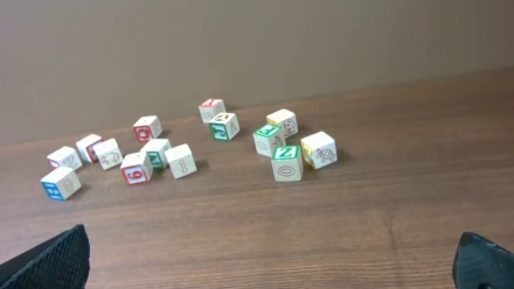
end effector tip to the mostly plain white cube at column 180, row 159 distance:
40.0 centimeters
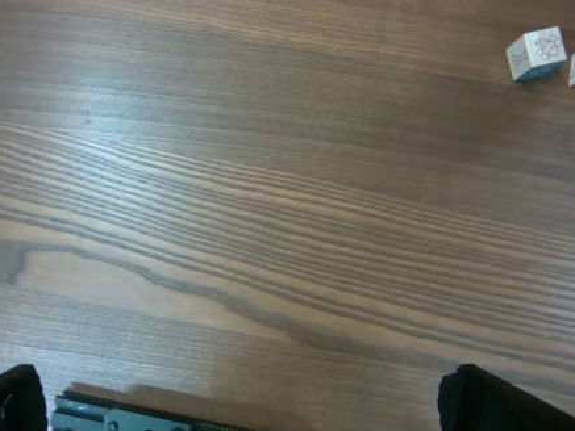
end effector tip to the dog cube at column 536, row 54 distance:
40.7 centimeters
